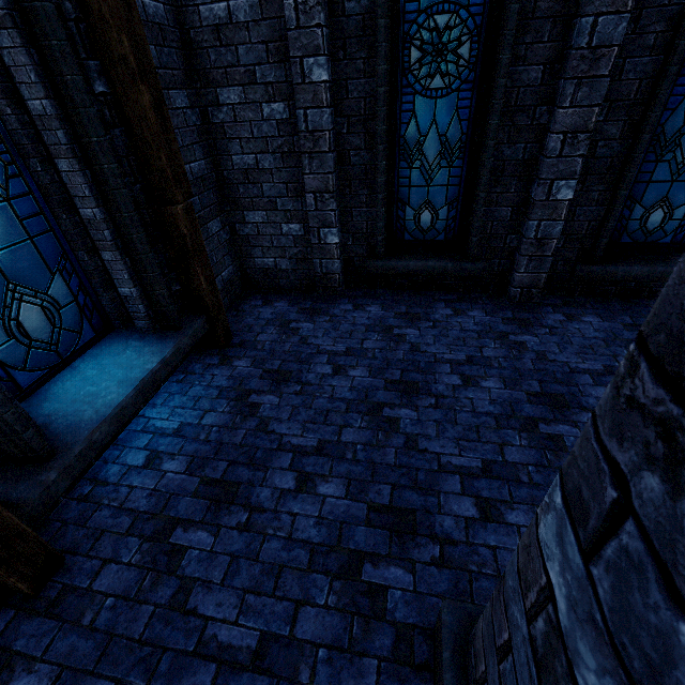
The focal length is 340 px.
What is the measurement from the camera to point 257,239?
543cm

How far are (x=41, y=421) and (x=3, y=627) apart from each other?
1.38m

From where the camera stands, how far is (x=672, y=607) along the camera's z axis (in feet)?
1.52

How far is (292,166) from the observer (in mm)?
4688

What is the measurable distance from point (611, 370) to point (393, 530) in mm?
3139

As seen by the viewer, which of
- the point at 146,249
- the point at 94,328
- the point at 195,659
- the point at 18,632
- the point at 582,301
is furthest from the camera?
the point at 582,301

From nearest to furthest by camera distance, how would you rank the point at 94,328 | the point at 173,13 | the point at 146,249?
1. the point at 146,249
2. the point at 94,328
3. the point at 173,13

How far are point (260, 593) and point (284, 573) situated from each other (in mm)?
188

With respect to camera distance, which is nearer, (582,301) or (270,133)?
(270,133)

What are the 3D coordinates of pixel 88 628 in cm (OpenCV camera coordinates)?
(-165, 186, 223)

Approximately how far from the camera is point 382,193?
476cm

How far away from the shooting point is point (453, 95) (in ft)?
14.0

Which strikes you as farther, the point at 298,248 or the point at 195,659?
the point at 298,248

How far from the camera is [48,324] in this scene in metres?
3.15

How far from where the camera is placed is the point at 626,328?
450 cm

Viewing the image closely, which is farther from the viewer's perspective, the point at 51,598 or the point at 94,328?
the point at 94,328

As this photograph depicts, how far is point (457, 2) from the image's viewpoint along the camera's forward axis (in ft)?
12.4

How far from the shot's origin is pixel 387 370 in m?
4.09

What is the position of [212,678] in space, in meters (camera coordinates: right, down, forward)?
(-0.76, 1.96, 2.00)

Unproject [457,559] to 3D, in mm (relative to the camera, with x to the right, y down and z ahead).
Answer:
(816, 1538, 2430)

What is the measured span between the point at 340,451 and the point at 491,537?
54.3 inches

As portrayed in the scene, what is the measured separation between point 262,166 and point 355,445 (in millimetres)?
3944

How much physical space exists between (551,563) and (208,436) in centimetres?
325
